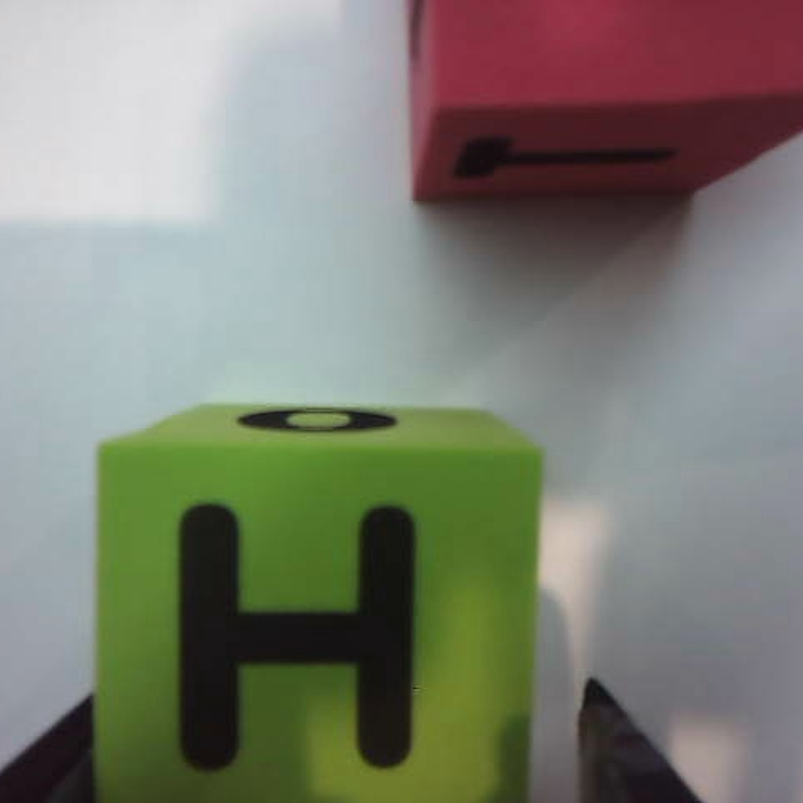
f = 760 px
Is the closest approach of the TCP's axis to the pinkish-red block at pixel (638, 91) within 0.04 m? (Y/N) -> N
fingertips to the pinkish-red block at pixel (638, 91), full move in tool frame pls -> 0.032 m to the right; 0.069 m up; 0.024 m forward
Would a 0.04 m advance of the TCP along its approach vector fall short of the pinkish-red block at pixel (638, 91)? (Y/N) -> N
